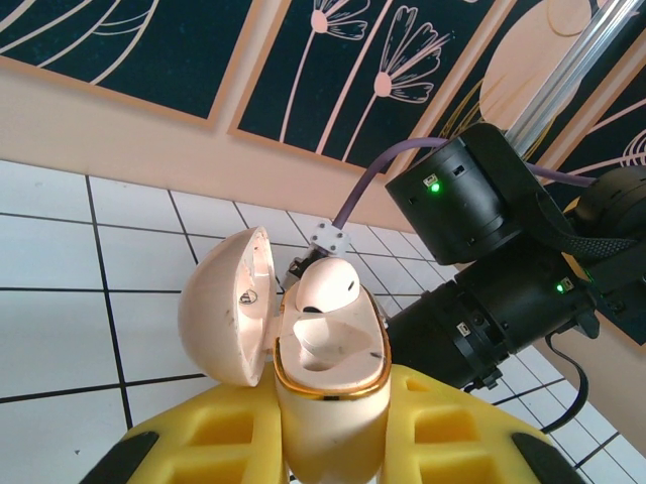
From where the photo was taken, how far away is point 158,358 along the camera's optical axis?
33.0cm

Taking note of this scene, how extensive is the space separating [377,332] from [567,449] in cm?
58.6

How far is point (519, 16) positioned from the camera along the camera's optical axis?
2.119 ft

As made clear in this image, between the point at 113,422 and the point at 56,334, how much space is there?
0.285 ft

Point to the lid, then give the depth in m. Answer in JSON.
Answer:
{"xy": [227, 309], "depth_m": 0.076}

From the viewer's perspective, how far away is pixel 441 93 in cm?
67.5

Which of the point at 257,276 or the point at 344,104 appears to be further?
the point at 344,104

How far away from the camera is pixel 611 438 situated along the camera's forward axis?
0.592m

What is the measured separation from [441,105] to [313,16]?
11.82 inches

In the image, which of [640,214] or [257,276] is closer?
[257,276]

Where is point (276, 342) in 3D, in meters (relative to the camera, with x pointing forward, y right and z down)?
(0.080, -0.009, 0.020)

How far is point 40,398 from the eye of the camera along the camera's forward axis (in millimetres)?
262

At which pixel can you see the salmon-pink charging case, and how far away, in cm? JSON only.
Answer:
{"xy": [334, 403], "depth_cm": 6.6}

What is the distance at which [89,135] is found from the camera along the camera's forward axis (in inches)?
18.02

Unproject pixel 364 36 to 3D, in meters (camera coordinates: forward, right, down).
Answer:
(0.541, 0.060, -0.283)

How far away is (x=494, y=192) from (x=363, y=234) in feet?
1.800

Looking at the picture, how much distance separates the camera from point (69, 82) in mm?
416

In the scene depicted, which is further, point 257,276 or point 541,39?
point 541,39

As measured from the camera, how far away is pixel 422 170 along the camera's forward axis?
212mm
